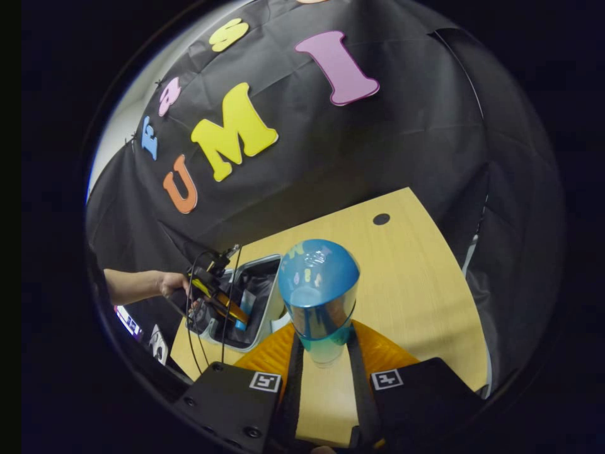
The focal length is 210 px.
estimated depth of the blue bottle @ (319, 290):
7.5 cm
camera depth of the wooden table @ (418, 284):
38.8 cm
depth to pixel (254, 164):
75.2 cm
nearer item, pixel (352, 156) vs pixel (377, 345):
pixel (377, 345)
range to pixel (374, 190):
74.1 cm
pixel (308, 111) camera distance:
60.2 cm
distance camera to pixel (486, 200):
65.7 cm
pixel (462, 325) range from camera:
25.3 cm
